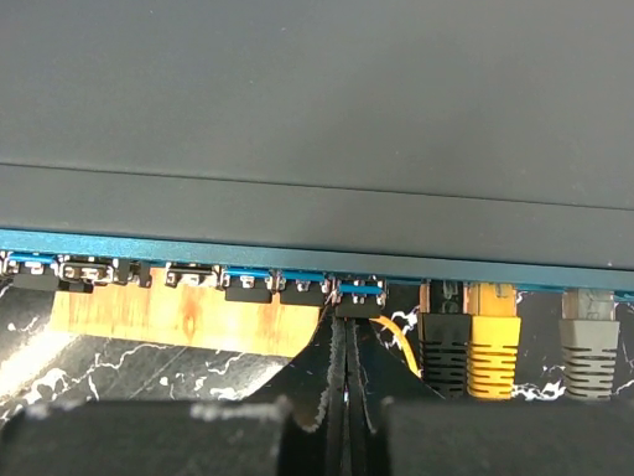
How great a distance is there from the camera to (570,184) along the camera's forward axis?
122mm

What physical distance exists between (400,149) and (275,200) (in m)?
0.034

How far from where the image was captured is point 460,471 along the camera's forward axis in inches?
1.32

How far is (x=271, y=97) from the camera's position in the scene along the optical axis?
4.98 inches

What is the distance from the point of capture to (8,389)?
41.8cm

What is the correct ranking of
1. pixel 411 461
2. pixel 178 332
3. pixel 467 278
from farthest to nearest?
pixel 178 332 → pixel 467 278 → pixel 411 461

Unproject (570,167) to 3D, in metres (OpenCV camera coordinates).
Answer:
(0.066, -0.018, 0.123)

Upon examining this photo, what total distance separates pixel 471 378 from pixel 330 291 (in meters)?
0.046

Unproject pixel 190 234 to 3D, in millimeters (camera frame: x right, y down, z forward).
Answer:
(-31, -1, 121)

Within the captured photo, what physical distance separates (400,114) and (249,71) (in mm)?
41

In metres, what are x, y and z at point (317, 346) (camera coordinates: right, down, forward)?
(0.000, 0.024, 0.107)

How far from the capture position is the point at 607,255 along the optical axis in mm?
119

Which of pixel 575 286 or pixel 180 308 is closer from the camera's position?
pixel 575 286

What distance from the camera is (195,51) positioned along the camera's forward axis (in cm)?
12.9

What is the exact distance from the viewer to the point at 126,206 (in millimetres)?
122

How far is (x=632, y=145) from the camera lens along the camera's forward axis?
0.124 meters

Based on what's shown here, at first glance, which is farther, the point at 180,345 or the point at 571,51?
the point at 180,345

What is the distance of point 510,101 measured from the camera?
126 mm

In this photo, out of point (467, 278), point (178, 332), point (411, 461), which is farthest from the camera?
point (178, 332)

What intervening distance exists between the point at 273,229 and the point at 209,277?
2.3 centimetres

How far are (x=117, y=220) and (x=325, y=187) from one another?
0.168 feet

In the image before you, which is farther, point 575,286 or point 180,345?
point 180,345
